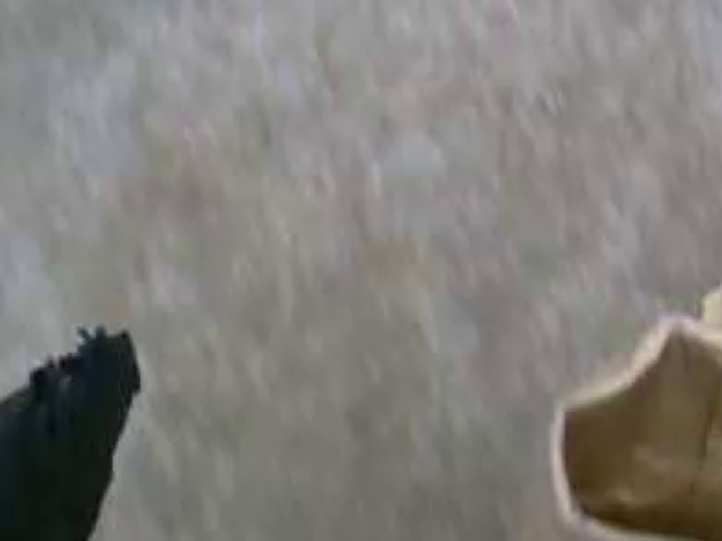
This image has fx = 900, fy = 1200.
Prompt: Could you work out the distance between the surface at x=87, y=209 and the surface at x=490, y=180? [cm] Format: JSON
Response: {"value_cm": 9.4}

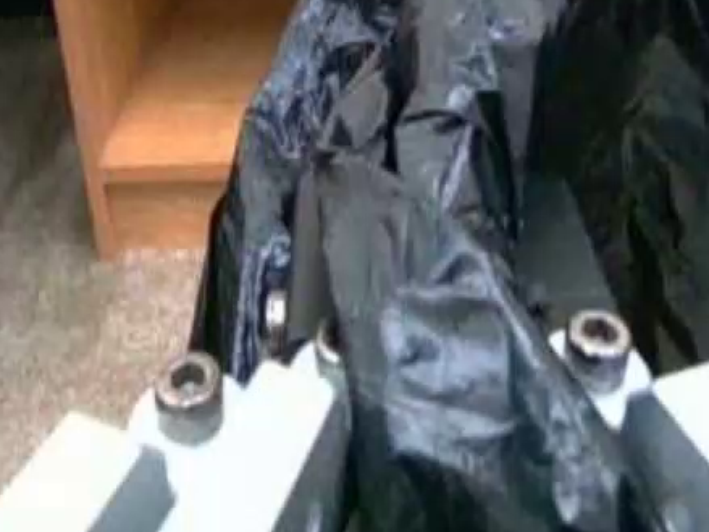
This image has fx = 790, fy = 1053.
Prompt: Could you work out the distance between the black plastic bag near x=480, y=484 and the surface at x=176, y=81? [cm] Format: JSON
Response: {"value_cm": 67.3}

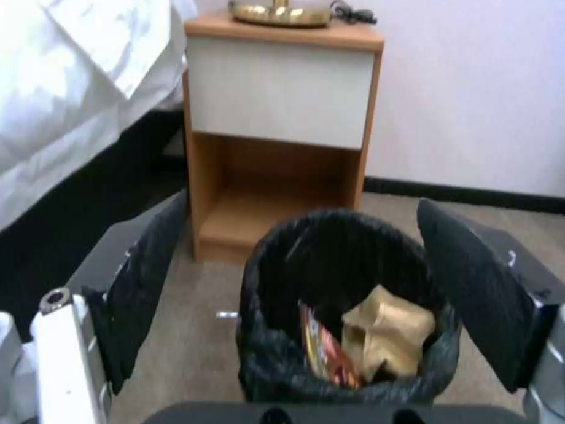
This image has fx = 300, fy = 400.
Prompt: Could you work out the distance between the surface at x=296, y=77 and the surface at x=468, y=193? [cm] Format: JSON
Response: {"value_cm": 80.6}

